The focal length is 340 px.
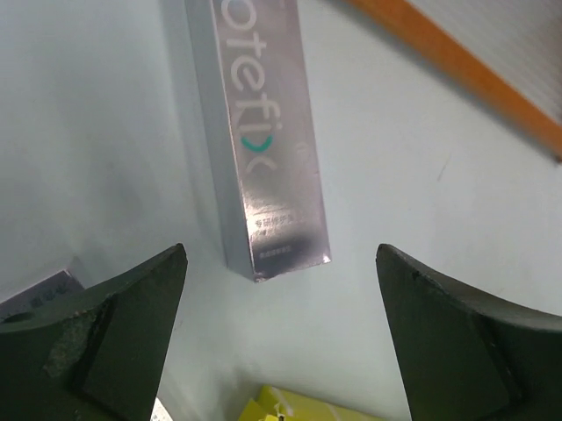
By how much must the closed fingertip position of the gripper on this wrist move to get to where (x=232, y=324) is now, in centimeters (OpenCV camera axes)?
(-2.7, 4.4, 4.1)

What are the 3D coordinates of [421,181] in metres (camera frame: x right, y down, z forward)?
(0.104, -0.024, 0.257)

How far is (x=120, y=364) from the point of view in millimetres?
91

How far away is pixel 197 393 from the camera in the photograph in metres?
0.181

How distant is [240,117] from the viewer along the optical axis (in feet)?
0.515

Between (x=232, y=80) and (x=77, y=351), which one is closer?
(x=77, y=351)

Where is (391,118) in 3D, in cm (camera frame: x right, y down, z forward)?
(7.6, -6.7, 24.1)

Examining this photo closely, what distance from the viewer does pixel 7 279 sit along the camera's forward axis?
0.144m

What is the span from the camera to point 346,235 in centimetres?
22.5

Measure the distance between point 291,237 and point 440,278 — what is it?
0.080m

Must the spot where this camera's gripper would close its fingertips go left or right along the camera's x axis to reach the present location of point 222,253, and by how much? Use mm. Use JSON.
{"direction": "left", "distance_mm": 31}

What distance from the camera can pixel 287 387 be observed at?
0.207 metres

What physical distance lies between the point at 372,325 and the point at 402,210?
0.277 ft

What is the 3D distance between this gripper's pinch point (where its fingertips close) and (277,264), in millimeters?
19

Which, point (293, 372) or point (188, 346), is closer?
point (188, 346)

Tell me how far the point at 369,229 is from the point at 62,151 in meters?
0.182

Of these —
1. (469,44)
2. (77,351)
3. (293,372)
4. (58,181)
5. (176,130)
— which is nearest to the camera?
(77,351)

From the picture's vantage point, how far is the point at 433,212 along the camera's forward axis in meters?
0.264

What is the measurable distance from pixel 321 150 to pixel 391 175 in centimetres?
6.0

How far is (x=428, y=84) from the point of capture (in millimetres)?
257

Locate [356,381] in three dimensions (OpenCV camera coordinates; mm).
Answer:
(50, 115, 232)

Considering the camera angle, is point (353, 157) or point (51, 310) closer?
point (51, 310)

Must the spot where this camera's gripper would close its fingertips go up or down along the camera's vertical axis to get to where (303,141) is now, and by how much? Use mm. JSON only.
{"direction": "up", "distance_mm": 54}

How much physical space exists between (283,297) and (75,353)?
14.1 centimetres

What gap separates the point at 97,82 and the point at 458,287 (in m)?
0.170

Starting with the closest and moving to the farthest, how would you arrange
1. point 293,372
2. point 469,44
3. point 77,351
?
point 77,351 < point 293,372 < point 469,44

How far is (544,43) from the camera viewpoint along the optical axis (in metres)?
0.320
